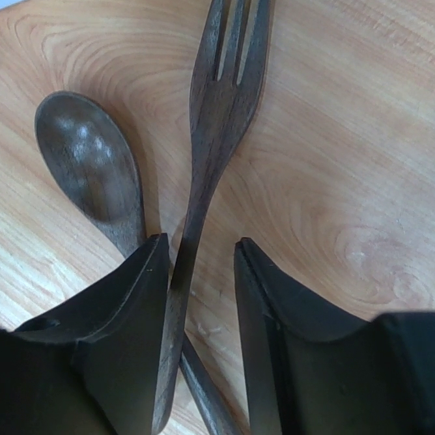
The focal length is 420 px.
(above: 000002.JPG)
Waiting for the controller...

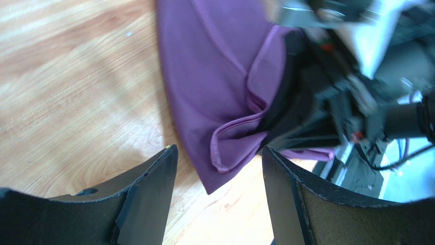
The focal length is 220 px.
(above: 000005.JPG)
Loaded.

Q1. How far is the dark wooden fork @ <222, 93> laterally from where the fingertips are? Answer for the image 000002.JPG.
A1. 7 mm to the right

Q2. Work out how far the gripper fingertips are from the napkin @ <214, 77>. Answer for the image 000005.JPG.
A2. roughly 102 mm

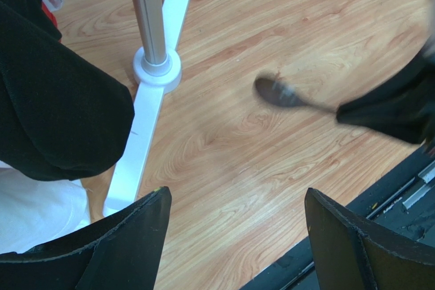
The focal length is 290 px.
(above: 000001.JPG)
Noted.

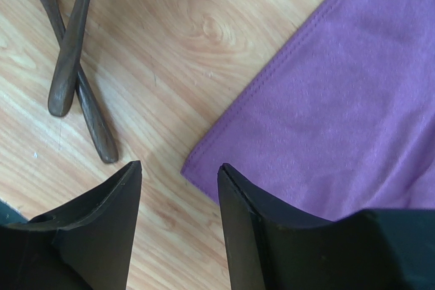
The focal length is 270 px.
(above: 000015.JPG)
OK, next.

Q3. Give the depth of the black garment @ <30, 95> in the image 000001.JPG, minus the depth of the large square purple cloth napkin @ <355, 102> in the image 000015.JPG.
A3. -51 mm

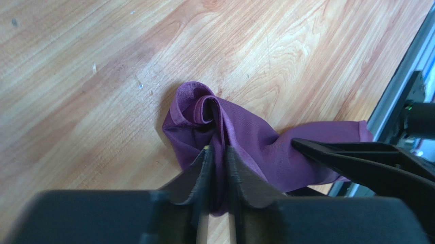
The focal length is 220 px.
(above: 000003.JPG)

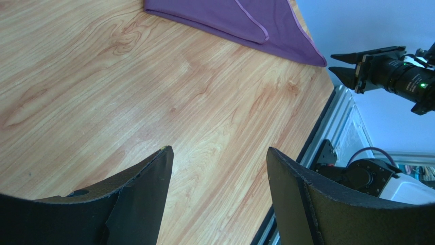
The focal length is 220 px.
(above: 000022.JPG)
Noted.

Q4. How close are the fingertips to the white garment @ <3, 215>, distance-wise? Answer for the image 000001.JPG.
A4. roughly 139 mm

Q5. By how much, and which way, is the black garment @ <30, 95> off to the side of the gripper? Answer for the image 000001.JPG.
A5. 83 mm to the left

